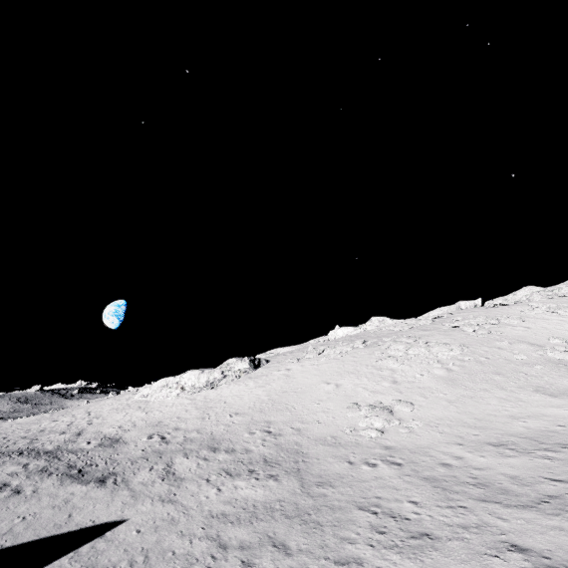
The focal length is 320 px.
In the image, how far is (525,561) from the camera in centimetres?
770

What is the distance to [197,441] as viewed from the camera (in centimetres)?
2062

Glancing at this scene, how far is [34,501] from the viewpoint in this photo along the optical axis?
47.3 feet

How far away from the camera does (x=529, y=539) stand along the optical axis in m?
8.43

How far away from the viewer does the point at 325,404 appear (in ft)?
78.1

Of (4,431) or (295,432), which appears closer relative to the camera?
(295,432)

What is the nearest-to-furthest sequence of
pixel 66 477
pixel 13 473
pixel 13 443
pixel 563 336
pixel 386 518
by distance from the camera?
pixel 386 518 < pixel 66 477 < pixel 13 473 < pixel 13 443 < pixel 563 336

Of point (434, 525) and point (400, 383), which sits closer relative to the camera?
point (434, 525)

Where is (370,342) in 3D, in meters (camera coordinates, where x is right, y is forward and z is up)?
(10.38, 37.50, -7.19)

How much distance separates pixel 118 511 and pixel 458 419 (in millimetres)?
18092

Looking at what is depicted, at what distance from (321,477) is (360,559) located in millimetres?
5555

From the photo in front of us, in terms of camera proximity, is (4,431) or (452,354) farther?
(4,431)

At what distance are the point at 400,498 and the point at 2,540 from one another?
48.3 ft

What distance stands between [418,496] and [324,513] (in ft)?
11.8

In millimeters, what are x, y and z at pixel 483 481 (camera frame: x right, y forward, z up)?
(7799, 11852, -7768)

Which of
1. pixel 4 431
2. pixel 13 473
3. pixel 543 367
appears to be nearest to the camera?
pixel 13 473

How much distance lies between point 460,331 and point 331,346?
581 inches

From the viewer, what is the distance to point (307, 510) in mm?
11780

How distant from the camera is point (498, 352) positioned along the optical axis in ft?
88.6

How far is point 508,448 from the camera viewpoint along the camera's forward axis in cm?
1425

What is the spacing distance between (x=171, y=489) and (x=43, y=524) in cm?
478

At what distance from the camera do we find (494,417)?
17.8 m

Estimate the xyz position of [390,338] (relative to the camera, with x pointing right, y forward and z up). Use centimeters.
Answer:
(1238, 3634, -652)
